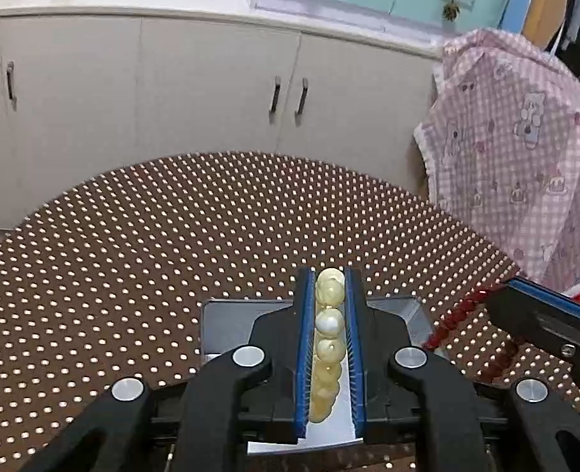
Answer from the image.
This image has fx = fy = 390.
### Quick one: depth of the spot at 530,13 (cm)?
86.0 centimetres

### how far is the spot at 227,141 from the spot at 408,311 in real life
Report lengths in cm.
81.7 centimetres

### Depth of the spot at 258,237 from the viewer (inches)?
14.1 inches

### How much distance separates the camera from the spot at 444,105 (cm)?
97.3 centimetres

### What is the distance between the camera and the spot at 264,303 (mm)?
224 millimetres

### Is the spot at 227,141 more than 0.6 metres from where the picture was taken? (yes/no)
Yes

